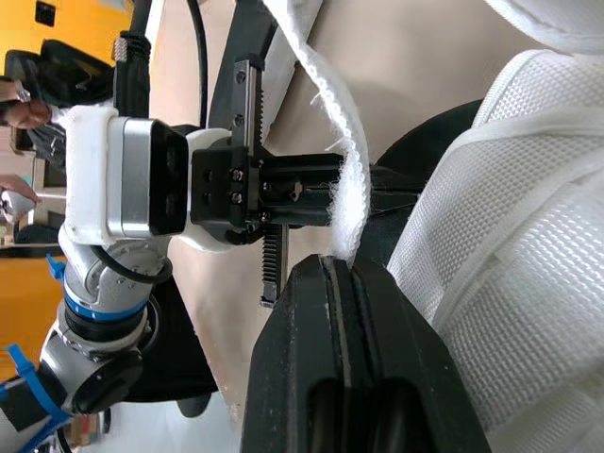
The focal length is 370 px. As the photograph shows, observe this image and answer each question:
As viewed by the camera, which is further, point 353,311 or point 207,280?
point 207,280

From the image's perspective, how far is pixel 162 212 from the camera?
0.132m

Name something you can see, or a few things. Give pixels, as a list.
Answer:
- white strap [353,179]

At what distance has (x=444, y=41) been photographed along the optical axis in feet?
0.560

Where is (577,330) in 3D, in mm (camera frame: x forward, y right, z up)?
(63, 47, -17)

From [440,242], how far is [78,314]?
0.250 metres

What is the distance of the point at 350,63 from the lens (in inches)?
8.65

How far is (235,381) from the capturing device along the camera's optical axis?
30.0cm

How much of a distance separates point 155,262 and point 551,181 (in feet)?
0.766

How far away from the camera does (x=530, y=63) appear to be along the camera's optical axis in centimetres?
10.0

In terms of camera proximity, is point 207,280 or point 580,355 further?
point 207,280

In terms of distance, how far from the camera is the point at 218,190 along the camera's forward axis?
0.160m

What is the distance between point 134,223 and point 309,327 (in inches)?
3.35

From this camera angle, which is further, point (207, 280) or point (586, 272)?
point (207, 280)

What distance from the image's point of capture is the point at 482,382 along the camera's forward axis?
0.238ft

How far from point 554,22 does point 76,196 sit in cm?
14.6

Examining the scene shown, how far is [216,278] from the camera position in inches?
13.52

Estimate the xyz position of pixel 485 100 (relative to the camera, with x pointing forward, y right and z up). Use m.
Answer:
(0.108, 0.054, 0.038)
